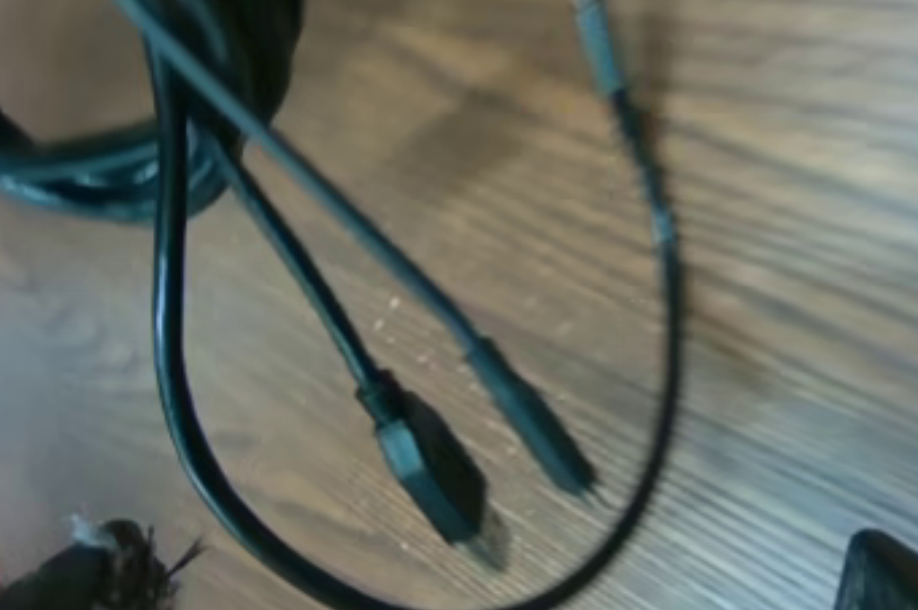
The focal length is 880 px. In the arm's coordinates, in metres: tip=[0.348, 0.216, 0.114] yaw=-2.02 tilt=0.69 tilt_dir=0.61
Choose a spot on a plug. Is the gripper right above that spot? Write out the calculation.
Plug: pixel (433, 468)
Spot straight below the gripper: (843, 360)
Error right in the picture ~ -0.057 m
Error up in the picture ~ -0.015 m
Picture right, in the arm's axes = (cos(yaw), sin(yaw)) = (cos(-2.02), sin(-2.02)) = (-0.434, -0.901)
Picture up, in the arm's axes = (-sin(yaw), cos(yaw)) = (0.901, -0.434)
Move = error right * picture right + error up * picture up = -0.057 * (-0.434, -0.901) + (-0.015) * (0.901, -0.434) = (0.011, 0.058) m
Goal = tip + move = (0.348, 0.216) + (0.011, 0.058) = (0.359, 0.274) m
Length of the move = sqrt(0.011**2 + 0.058**2) = 0.059 m
Lined up (within 0.02 m)? 0.059 >= 0.02, so no
